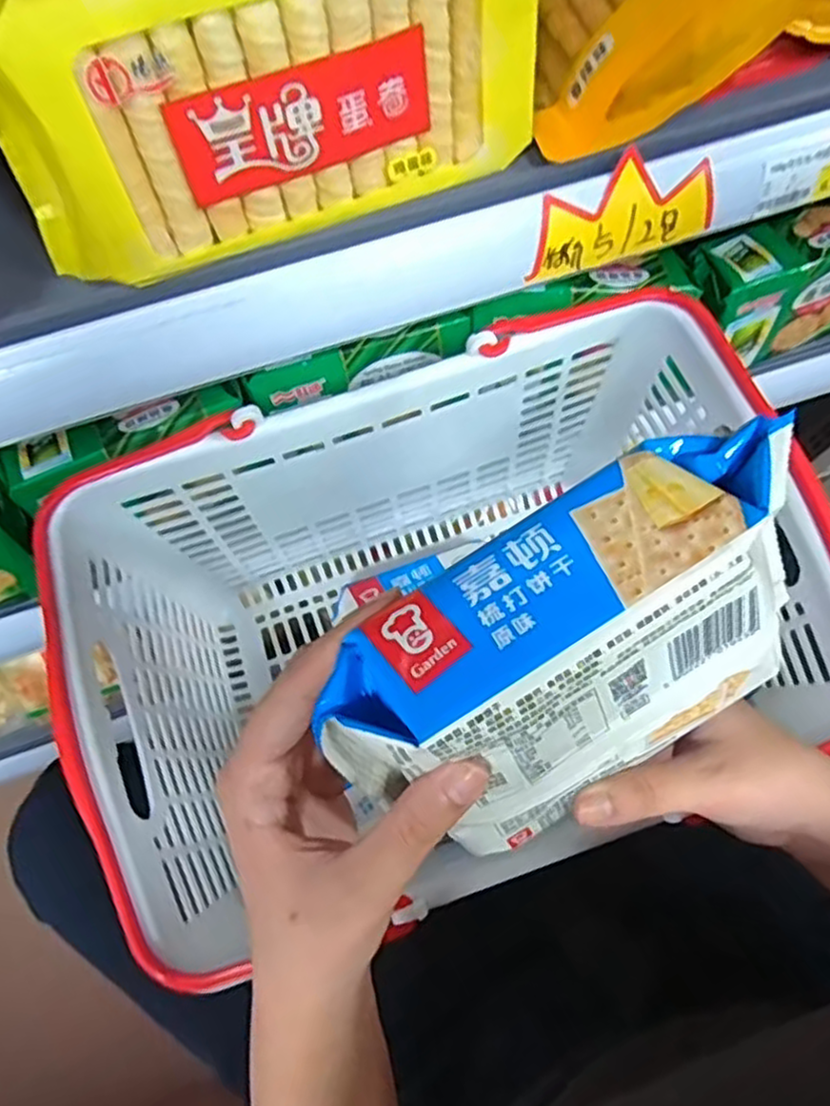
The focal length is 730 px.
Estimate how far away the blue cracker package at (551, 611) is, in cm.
24.1
